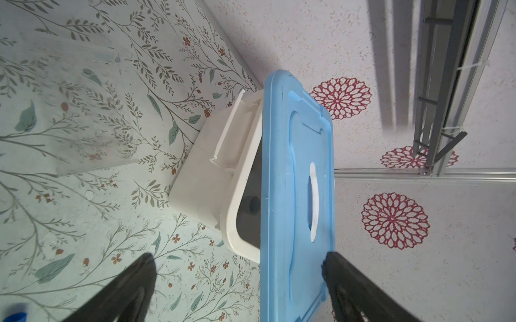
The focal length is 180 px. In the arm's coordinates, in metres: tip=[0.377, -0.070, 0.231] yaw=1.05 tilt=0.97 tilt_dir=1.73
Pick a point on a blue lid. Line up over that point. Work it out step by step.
Blue lid: pixel (298, 236)
Going straight down, the gripper lands at: (112, 210)
Gap right in the image ≈ 0.164 m
Gap up in the image ≈ -0.034 m
Image right, in the arm's axes = (cos(yaw), sin(yaw)) = (cos(1.05), sin(1.05)) = (0.498, 0.867)
Image up, in the arm's axes = (-sin(yaw), cos(yaw)) = (-0.867, 0.498)
Move = gap right * image right + gap up * image up = 0.164 * (0.498, 0.867) + (-0.034) * (-0.867, 0.498) = (0.111, 0.125) m
Target = tip + move = (0.377, -0.070) + (0.111, 0.125) = (0.488, 0.055) m
Length of the move = sqrt(0.111^2 + 0.125^2) = 0.167 m
Lined up already (within 0.02 m)? 0.167 >= 0.02, so no
